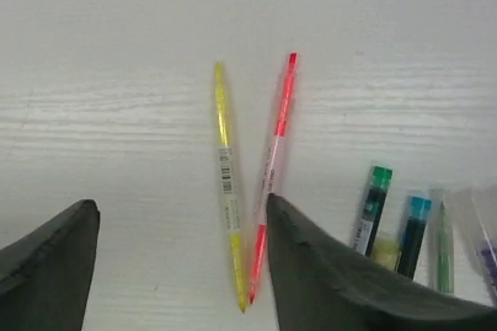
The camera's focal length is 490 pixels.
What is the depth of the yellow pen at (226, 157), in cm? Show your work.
Physical span ≈ 13.4 cm
Opposite edges: (216, 63), (244, 311)
Span in the image = √((244 - 216)² + (311 - 63)²) = 250 px
Distance = focal length × physical span / span in the image = 490 × 13.4 / 250 = 26.3 cm
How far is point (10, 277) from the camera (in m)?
0.086
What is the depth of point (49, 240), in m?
0.105
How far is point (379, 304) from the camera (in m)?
0.068
